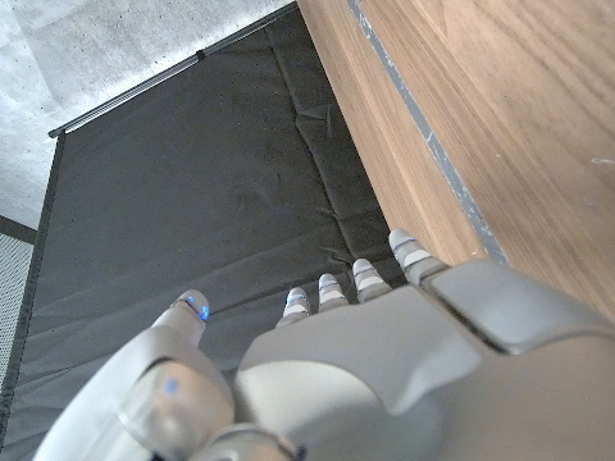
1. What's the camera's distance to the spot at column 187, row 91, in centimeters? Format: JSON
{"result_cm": 85.3}
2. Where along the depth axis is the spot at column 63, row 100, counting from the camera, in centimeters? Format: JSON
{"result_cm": 90.7}
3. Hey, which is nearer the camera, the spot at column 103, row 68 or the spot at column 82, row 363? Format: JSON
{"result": "spot at column 82, row 363"}
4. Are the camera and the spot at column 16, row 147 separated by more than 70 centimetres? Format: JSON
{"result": true}
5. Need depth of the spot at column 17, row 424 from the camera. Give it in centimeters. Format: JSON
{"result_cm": 50.8}
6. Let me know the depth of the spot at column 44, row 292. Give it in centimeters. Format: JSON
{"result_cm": 63.9}
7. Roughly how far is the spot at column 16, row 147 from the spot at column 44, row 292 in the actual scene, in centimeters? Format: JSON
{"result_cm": 70.0}
